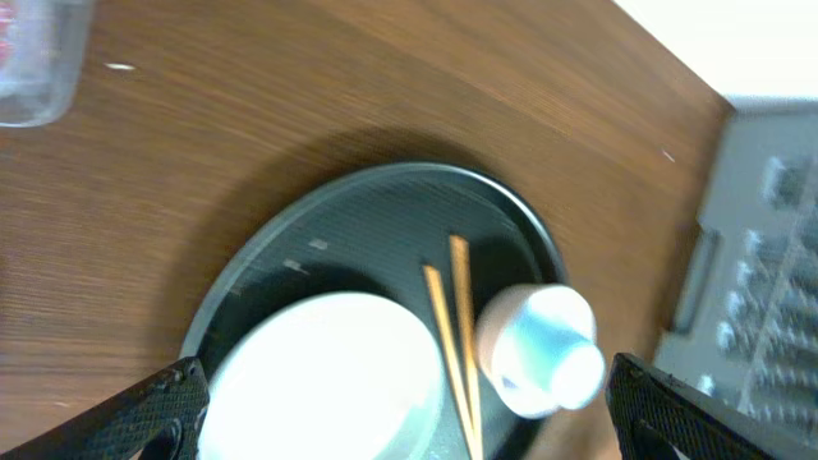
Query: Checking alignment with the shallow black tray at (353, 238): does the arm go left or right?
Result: left
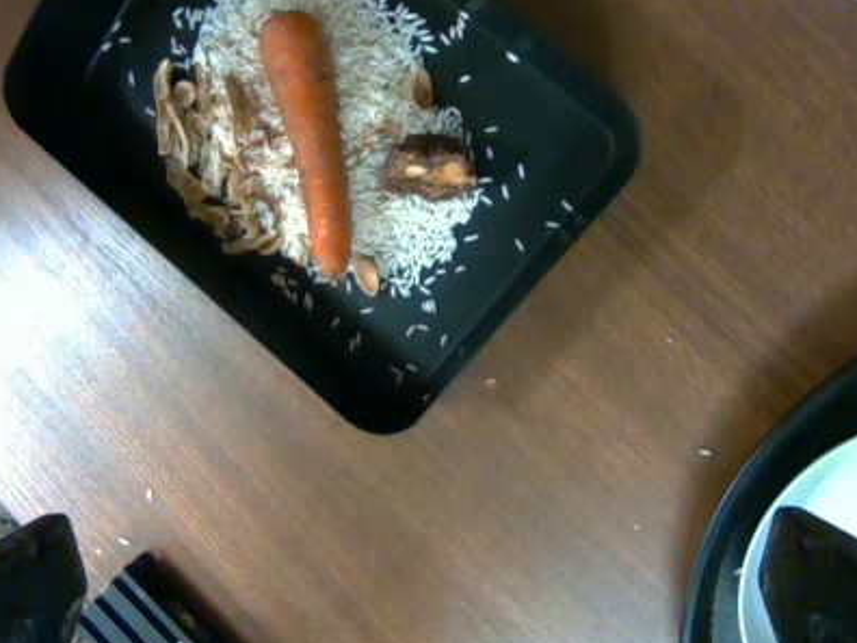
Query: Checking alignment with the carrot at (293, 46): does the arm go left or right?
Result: left
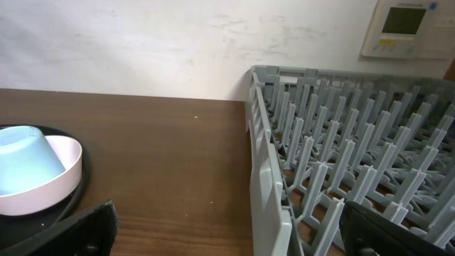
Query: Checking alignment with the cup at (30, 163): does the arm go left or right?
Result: left
